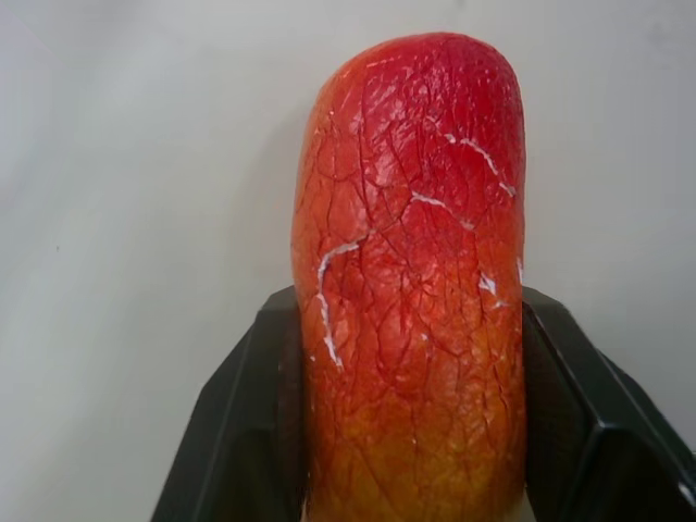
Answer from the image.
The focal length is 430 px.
How far is the spot at pixel <342, 385> from where the picture was taken?
[a] 2 in
[b] 4 in
[c] 3 in
[d] 1 in
Answer: c
What is the distance between the spot at pixel <447, 102> and the spot at pixel <440, 430>, measured point to point?
[a] 2 in
[b] 4 in
Answer: a
Give me the range from the camera to the spot at pixel <447, 102>.
[a] 3 in
[b] 6 in
[c] 1 in
[d] 13 in
Answer: a
Determine whether the spot at pixel <591, 347> is located at a distance greater than 1.2 in from the camera.
[a] No
[b] Yes
Answer: b
Estimate depth: the spot at pixel <399, 194>.
[a] 5 in
[b] 9 in
[c] 3 in
[d] 15 in
Answer: c
What's the depth of the spot at pixel <500, 315> in this frame?
[a] 2 in
[b] 4 in
[c] 1 in
[d] 3 in
Answer: d
